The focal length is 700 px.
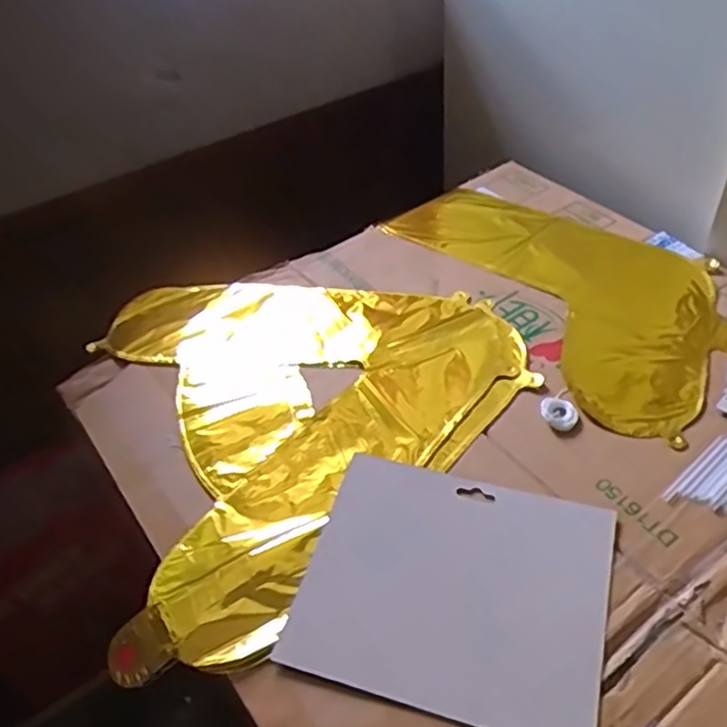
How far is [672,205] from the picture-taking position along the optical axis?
1184 mm

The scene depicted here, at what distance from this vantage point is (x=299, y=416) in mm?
592

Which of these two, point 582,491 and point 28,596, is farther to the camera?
point 28,596

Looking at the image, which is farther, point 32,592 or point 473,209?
point 32,592

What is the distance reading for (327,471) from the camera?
1.783 ft

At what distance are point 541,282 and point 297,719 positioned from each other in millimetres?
464

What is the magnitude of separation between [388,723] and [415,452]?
198 millimetres

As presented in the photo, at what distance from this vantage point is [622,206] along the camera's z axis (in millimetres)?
1220

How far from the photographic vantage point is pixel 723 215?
693 millimetres

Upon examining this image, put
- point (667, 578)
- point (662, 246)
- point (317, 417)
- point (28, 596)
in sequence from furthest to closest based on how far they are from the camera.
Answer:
point (28, 596) > point (662, 246) > point (317, 417) > point (667, 578)

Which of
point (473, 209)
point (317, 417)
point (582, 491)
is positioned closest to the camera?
point (582, 491)

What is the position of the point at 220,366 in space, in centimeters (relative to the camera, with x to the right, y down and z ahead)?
(-13.3, 0.2, 64.2)

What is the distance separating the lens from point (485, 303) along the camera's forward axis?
676 mm

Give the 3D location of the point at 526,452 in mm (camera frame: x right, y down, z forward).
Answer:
(127, 70, 542)

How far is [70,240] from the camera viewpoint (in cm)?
118.3

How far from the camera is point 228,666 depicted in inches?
17.34

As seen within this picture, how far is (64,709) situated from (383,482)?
2.194 ft

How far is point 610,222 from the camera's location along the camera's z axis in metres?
0.768

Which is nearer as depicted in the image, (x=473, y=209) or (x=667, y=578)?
(x=667, y=578)

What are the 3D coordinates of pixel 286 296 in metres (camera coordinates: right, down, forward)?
(-0.078, -0.067, 0.699)

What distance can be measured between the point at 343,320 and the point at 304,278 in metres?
0.096

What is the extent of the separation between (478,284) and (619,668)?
0.388 m

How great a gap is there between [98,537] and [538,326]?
751 millimetres
